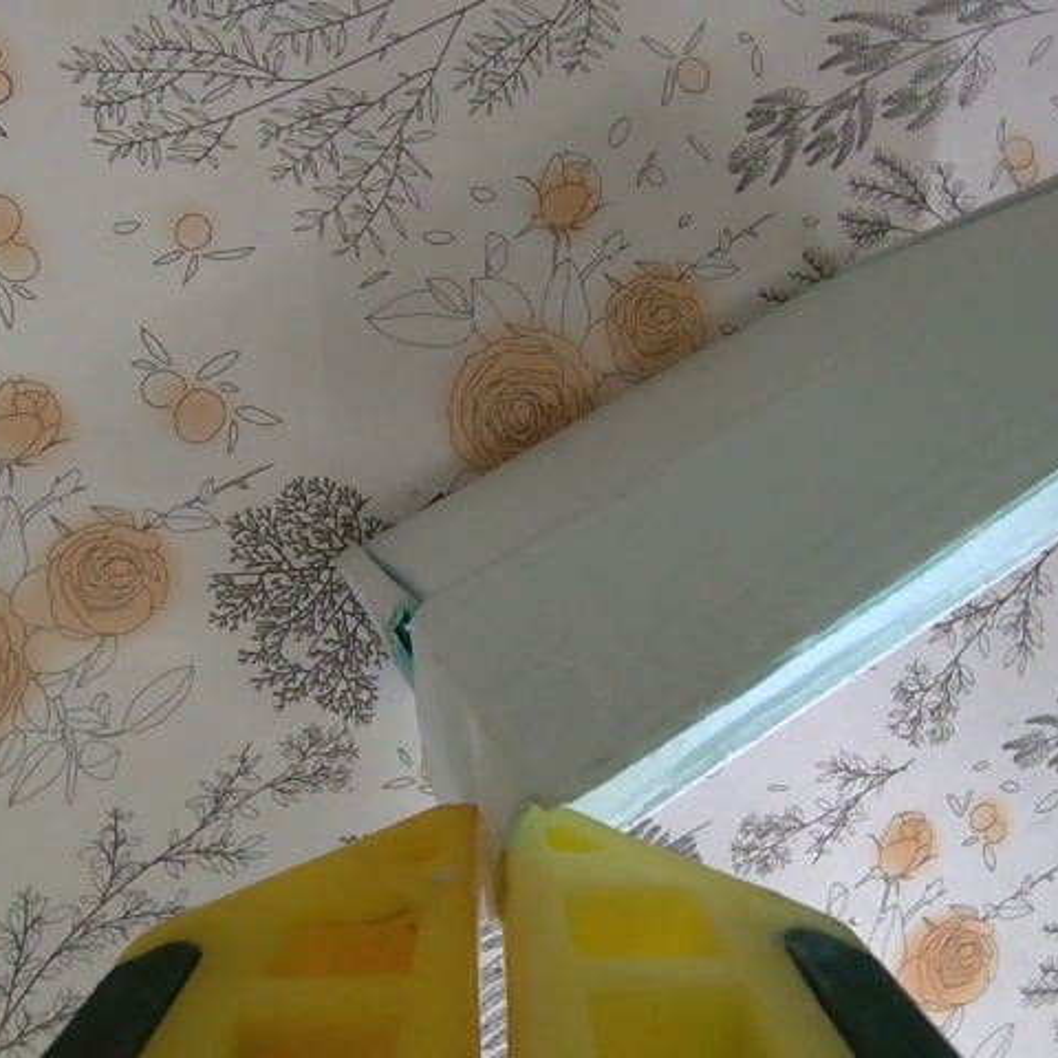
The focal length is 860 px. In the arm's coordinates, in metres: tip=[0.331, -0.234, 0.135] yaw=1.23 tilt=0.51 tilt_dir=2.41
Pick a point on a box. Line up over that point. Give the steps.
Box: pixel (799, 463)
Where the gripper would land: (387, 679)
Gap right in the picture ≈ 0.042 m
Gap up in the picture ≈ 0.043 m
Picture right, in the arm's axes = (cos(yaw), sin(yaw)) = (cos(1.23), sin(1.23)) = (0.334, 0.942)
Picture up, in the arm's axes = (-sin(yaw), cos(yaw)) = (-0.942, 0.334)
Move = gap right × picture right + gap up × picture up = 0.042 × (0.334, 0.942) + 0.043 × (-0.942, 0.334) = (-0.026, 0.054) m
Target = tip + move = (0.331, -0.234) + (-0.026, 0.054) = (0.305, -0.180) m
Distance to move = √((-0.026)² + 0.054²) = 0.060 m
Already lined up (within 0.02 m)? 0.060 ≥ 0.02, so no
